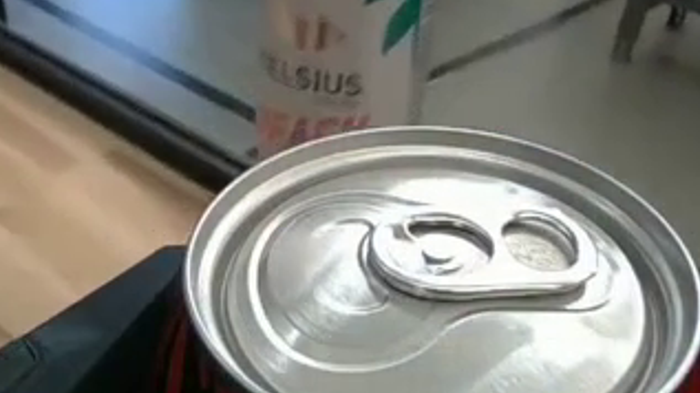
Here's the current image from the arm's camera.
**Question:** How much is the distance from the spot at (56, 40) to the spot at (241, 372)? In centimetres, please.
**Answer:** 269.9 centimetres

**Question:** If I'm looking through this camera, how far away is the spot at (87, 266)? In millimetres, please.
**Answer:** 354 millimetres

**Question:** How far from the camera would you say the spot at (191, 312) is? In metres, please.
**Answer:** 0.071 metres

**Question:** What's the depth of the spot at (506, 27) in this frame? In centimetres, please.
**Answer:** 289.7 centimetres

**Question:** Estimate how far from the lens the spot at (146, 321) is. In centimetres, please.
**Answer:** 8.3 centimetres

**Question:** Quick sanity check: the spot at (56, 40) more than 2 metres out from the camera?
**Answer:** yes

